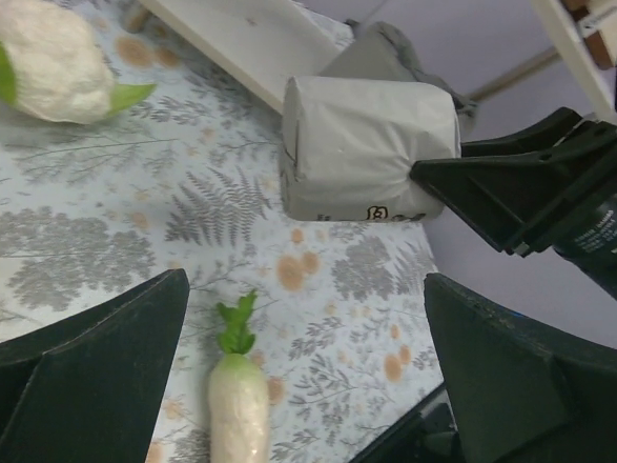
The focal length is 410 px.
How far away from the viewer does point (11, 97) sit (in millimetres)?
300

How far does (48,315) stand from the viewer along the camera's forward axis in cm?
32.6

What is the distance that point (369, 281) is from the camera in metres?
0.627

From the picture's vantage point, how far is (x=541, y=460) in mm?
76

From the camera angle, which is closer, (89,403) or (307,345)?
(89,403)

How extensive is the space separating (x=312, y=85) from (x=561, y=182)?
170mm

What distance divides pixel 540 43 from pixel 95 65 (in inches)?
26.39

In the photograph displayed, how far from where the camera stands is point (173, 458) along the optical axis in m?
0.356

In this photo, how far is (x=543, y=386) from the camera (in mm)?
74

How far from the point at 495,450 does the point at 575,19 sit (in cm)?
55.5

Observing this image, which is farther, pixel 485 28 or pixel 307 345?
pixel 485 28

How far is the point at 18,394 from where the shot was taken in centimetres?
6.4

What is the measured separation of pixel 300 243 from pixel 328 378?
0.174 m

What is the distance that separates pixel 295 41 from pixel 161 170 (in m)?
0.284

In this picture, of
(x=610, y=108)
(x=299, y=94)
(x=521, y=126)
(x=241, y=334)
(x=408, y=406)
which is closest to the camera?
(x=299, y=94)

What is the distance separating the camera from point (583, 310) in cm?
67.7

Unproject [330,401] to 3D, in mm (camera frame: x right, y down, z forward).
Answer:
(27, 206, 499)

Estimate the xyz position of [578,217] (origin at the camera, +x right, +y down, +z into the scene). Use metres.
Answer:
(0.173, -0.009, 0.261)

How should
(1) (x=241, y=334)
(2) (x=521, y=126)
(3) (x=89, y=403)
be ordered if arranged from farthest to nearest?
(2) (x=521, y=126), (1) (x=241, y=334), (3) (x=89, y=403)

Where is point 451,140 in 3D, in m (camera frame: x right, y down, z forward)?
(0.095, -0.061, 0.274)

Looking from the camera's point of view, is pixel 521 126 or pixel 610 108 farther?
pixel 521 126

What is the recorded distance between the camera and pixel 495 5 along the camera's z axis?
710 mm

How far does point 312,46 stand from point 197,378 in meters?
0.477
